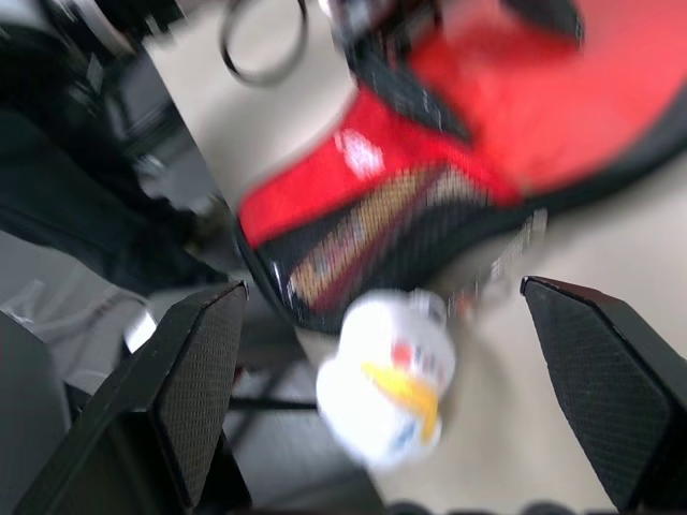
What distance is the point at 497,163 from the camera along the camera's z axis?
20.9 cm

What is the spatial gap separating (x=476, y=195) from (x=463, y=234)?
19 mm

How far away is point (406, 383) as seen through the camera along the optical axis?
0.552ft

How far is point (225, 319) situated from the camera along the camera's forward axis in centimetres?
8.9

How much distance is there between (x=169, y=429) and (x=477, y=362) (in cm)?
16.5

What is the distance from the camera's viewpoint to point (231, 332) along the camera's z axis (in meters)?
0.09

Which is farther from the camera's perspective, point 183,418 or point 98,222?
point 98,222

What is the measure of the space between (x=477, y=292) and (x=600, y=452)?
137 mm

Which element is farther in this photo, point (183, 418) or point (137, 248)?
point (137, 248)

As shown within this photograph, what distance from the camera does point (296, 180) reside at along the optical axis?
0.819ft

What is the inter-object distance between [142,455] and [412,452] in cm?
13.8

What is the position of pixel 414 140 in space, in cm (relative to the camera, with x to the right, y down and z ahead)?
(4.0, -6.1, 21.9)

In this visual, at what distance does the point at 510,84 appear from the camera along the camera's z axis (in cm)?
22.0

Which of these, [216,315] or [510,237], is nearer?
[216,315]

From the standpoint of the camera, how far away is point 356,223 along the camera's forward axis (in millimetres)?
219

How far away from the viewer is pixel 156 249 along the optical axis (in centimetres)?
91.6

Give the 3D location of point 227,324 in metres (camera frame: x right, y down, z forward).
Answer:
(-0.024, 0.014, 0.090)

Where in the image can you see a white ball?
(386, 382)
